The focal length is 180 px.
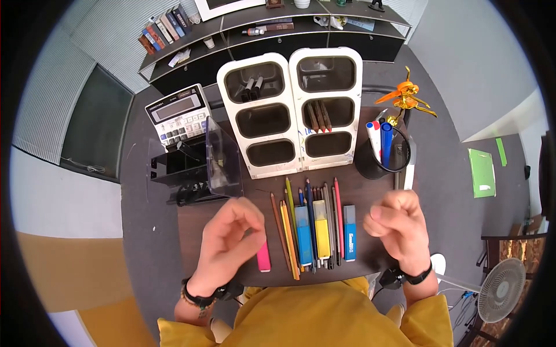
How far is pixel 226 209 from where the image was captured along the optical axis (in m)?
0.199

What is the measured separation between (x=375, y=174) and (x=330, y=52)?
0.885 feet

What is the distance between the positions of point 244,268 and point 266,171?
0.215 m

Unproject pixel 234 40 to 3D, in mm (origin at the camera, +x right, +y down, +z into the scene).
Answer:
(-353, -992, 1002)

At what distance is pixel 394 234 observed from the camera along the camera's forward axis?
18.6 centimetres

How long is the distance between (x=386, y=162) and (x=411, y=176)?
2.91 inches

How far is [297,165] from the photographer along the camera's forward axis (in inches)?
13.58

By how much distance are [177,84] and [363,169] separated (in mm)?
1465

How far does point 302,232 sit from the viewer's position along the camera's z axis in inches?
12.83

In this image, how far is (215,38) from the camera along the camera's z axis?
1.003 meters

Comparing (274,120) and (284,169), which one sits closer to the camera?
(274,120)

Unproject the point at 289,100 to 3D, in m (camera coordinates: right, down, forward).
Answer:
(0.011, -0.112, 0.248)

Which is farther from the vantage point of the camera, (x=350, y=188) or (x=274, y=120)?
(x=350, y=188)

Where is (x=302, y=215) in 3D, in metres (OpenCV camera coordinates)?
(0.038, 0.077, 0.334)

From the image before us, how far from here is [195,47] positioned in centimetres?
103.0

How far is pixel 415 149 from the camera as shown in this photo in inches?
12.02

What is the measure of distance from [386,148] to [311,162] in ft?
0.483

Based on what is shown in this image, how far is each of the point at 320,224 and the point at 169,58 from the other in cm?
161.6

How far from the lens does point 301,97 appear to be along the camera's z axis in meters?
0.243

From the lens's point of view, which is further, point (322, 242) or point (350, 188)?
point (350, 188)

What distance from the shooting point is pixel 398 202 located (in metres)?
0.180
